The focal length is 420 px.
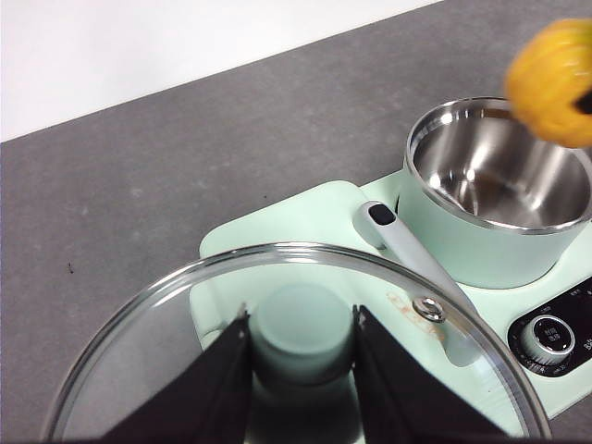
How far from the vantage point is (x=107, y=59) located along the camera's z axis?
599 millimetres

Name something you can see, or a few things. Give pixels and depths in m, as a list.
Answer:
- lid (297, 347): 0.099 m

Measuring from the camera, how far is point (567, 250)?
39.1cm

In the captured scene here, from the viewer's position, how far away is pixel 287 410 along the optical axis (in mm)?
107

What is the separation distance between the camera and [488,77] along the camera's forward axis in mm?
655

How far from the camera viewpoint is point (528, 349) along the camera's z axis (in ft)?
1.068

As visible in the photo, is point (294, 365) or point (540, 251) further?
point (540, 251)

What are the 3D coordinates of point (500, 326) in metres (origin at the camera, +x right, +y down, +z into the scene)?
(0.163, 0.086, 0.347)

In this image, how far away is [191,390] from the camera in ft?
0.263

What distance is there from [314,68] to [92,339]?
621mm

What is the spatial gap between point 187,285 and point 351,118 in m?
0.486

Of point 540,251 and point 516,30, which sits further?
point 516,30

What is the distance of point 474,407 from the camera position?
74 millimetres

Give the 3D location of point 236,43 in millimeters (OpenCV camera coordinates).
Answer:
(-107, -287, 675)

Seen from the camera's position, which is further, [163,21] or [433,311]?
[163,21]

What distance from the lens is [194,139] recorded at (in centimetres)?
59.5

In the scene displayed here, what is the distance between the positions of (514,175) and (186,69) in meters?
0.505

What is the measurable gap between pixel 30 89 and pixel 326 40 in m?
0.469
